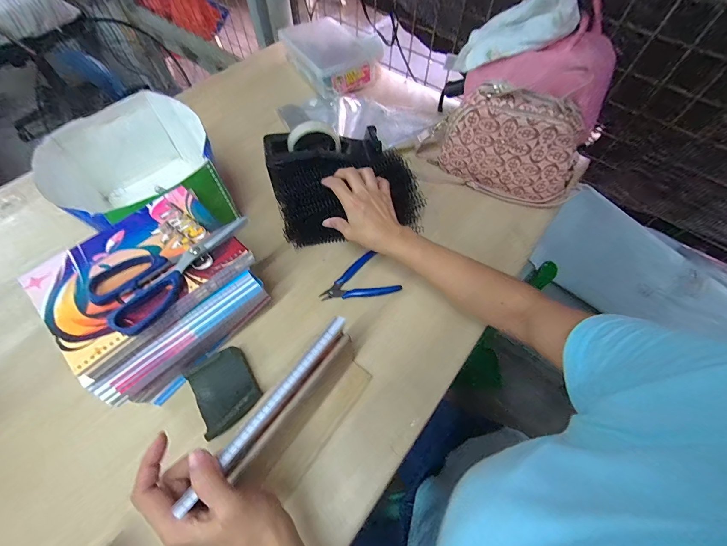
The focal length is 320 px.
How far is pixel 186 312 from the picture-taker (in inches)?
14.08

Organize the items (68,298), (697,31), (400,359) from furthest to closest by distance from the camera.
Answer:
(697,31), (400,359), (68,298)

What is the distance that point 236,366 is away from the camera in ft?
1.372

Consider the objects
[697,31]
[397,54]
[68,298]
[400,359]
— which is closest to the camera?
[68,298]

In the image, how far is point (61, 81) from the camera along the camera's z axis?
1930 mm

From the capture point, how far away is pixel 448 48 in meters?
0.749

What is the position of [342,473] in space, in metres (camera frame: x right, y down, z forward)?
(-0.025, 0.239, 0.384)

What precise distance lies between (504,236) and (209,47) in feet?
4.602

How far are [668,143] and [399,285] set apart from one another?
0.620m

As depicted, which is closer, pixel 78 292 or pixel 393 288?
pixel 78 292

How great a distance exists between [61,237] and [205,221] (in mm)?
370

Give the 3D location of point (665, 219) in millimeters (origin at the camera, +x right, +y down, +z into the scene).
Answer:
(695, -123, 738)

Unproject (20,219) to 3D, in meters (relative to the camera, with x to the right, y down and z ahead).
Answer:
(-0.613, -0.096, 0.574)

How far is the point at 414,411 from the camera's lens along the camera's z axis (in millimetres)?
426

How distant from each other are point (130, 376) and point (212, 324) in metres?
0.095

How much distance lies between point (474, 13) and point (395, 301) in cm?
63.6

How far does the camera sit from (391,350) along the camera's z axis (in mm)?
469

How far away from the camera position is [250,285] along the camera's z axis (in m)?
0.403

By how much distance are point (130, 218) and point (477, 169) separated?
0.556 meters

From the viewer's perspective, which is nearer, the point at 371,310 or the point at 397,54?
the point at 371,310

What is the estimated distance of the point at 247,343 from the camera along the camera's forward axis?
0.456 meters

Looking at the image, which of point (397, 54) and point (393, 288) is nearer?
point (393, 288)

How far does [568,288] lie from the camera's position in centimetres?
91.9
